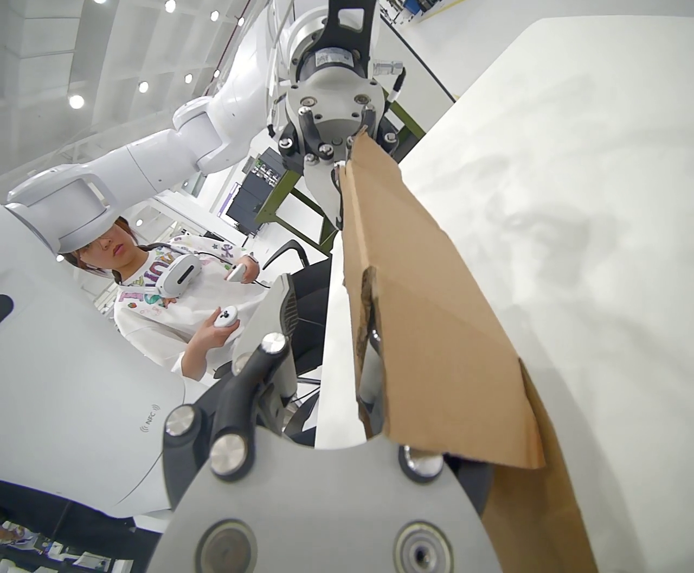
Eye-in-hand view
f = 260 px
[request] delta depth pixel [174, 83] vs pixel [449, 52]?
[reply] about 3.07 m
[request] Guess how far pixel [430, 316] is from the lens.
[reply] about 0.09 m
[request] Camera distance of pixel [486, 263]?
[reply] about 0.27 m
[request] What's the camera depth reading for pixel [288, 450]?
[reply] about 0.06 m
